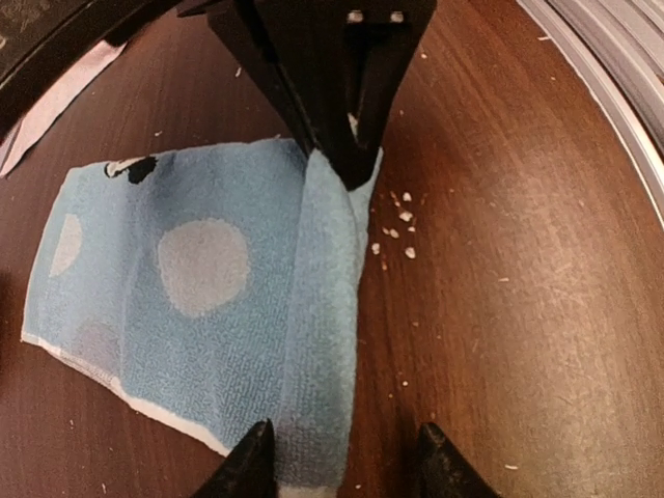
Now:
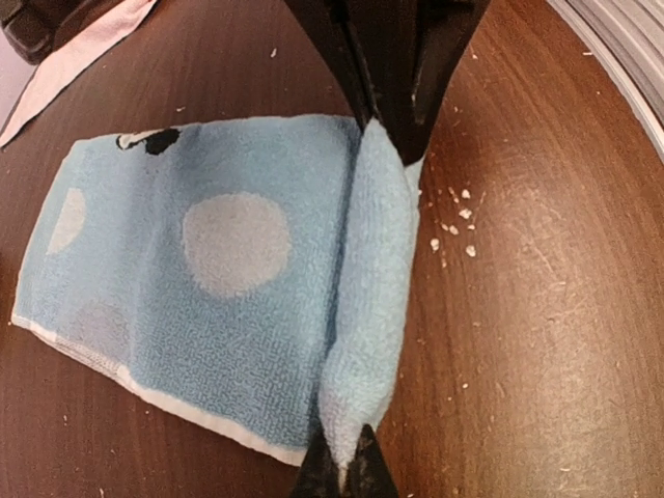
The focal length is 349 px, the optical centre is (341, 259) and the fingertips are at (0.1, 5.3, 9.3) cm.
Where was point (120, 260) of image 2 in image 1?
[111, 282]
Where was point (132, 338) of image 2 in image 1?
[121, 353]
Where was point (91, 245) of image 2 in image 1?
[87, 267]
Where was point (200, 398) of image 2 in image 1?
[177, 406]
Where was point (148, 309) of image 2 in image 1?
[132, 328]
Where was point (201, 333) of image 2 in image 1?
[176, 349]
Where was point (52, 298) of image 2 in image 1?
[56, 316]
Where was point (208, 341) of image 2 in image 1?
[182, 356]
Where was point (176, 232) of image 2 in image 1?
[154, 257]
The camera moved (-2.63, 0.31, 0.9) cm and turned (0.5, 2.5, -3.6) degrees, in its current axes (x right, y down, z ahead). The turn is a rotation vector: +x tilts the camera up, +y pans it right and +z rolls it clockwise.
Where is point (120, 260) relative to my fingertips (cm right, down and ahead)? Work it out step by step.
Same point in image 1: (111, 282)
Lens distortion: too large to triangulate
Depth ≈ 14.2 cm
Right of the camera ≈ -10.4 cm
Down from the camera ≈ 0.1 cm
From the fingertips = (right, down, depth) − fingertips = (-10.4, 0.1, 14.2) − (0.1, 5.3, 9.3) = (-10.5, -5.2, 4.9) cm
Is that point where the fingertips would close? no
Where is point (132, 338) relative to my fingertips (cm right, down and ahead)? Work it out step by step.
Same point in image 1: (121, 353)
Lens distortion: too large to triangulate
Depth ≈ 12.6 cm
Right of the camera ≈ -8.7 cm
Down from the camera ≈ 3.3 cm
From the fingertips = (right, down, depth) − fingertips = (-8.7, 3.3, 12.6) − (0.1, 5.3, 9.3) = (-8.8, -2.0, 3.3) cm
Is that point where the fingertips would close? no
